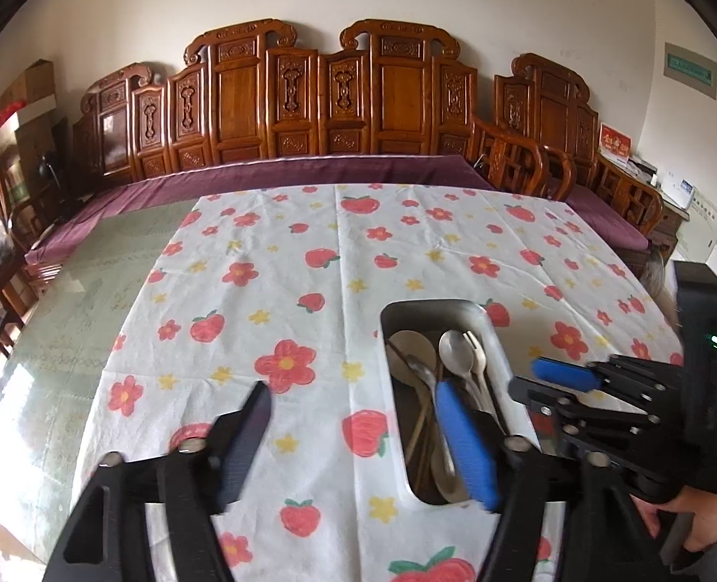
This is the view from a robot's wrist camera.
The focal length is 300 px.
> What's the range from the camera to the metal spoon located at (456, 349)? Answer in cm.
31.1
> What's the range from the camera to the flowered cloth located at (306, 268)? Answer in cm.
44.4
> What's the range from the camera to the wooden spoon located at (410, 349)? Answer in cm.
30.8
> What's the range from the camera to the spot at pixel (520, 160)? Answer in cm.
86.2
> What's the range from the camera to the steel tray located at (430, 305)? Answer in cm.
32.8
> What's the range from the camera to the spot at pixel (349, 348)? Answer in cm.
34.0
